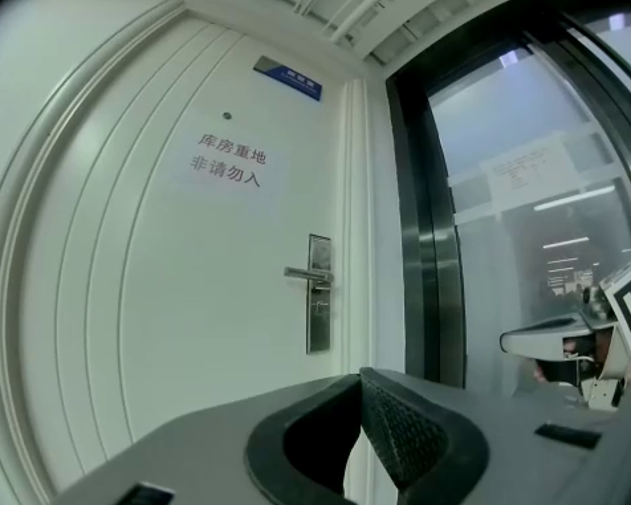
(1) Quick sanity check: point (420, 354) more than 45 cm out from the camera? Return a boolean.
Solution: True
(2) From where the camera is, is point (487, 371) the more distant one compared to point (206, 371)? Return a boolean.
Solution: True
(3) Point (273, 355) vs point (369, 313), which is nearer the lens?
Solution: Point (273, 355)
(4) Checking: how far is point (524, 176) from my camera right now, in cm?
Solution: Around 47.4 cm
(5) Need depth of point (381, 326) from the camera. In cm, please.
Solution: Around 60.6 cm
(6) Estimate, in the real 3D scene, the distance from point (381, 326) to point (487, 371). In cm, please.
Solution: Around 43.8 cm
